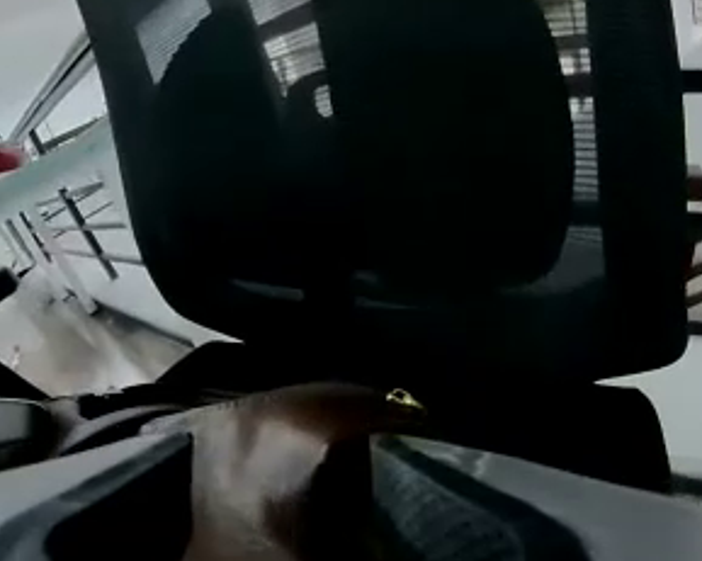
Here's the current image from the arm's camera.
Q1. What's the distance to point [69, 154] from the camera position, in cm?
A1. 55.3 centimetres.

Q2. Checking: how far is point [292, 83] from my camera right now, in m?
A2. 0.226 metres.

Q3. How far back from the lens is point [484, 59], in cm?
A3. 17.8 centimetres.

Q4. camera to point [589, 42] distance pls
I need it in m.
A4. 0.153 metres.

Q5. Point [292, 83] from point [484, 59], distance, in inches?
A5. 4.8 inches.

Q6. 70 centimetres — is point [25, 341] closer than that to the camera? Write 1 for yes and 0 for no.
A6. 0

